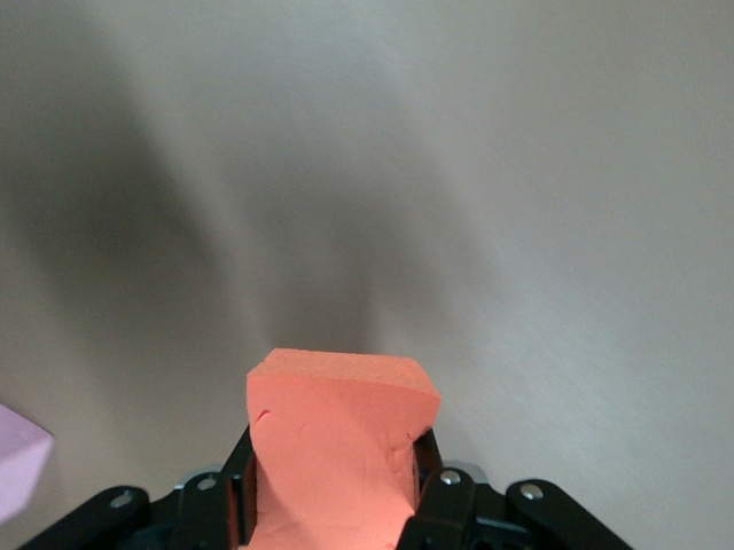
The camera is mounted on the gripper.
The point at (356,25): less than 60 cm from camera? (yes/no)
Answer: yes
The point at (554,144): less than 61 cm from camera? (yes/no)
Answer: yes
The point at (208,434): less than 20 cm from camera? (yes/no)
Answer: no
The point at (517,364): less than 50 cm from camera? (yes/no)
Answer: yes
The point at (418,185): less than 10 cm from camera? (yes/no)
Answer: no
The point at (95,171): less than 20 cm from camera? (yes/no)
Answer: no
